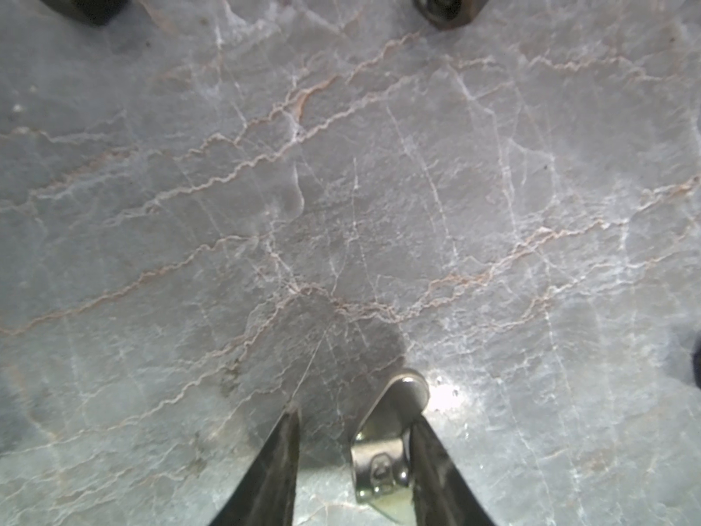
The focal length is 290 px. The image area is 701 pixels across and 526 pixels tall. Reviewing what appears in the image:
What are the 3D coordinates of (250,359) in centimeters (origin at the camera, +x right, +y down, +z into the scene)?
(-3.2, 2.9, 9.5)

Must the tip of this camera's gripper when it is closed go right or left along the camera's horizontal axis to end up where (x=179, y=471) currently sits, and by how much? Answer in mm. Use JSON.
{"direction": "left", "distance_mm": 56}

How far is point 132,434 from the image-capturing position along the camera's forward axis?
95 mm

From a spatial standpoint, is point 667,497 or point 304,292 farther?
point 667,497

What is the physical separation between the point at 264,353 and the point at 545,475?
0.111 m

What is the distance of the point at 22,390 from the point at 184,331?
51 mm

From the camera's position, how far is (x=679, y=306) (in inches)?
4.16

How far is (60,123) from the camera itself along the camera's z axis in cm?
8.3

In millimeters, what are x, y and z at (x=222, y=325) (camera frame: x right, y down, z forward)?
(-40, 18, 93)

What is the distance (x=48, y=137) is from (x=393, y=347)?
118 millimetres

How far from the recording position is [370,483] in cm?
9.6

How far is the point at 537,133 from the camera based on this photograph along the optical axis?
0.309 feet

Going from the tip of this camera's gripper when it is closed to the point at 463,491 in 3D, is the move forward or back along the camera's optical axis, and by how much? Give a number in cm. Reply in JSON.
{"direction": "back", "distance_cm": 3.0}

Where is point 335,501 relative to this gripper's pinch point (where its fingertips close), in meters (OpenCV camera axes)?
(-0.005, 0.028, 0.009)

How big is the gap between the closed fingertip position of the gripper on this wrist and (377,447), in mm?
12

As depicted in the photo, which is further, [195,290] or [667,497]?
[667,497]

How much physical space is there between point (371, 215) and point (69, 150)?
0.293 ft

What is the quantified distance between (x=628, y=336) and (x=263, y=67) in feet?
0.490

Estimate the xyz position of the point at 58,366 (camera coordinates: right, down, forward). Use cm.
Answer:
(-9.0, 3.0, 9.1)

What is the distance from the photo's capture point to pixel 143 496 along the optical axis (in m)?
0.098

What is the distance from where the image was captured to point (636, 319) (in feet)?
0.344

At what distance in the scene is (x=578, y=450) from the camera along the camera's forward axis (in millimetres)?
109

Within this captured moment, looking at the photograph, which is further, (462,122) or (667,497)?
(667,497)

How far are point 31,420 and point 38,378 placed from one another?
13mm

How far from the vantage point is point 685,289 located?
105 mm
